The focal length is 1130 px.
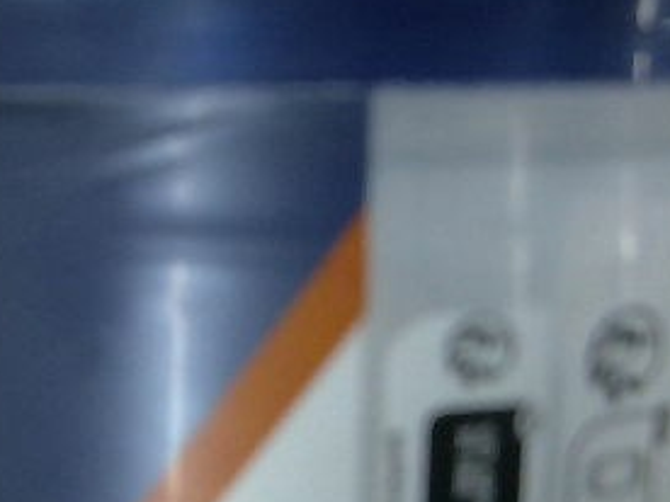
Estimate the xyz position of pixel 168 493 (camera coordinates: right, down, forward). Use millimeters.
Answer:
(-11, 16, 74)

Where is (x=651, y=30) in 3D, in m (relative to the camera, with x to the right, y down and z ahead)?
(0.022, -0.016, 0.083)

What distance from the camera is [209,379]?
7.3 centimetres

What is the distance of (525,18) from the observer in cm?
7.5

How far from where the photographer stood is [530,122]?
7.4 centimetres

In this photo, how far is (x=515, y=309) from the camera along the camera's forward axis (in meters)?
0.074

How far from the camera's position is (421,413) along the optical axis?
0.073m

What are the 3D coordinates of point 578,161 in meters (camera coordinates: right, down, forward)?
(0.016, -0.006, 0.076)

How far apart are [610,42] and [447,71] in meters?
0.014

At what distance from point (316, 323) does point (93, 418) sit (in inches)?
0.66

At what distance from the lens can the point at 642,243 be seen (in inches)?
3.11

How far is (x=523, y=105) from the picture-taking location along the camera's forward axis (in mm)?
74

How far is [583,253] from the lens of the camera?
7.6cm

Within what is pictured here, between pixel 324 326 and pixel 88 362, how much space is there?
0.016 meters

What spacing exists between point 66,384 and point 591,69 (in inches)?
1.62

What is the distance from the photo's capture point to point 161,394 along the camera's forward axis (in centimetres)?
7.3
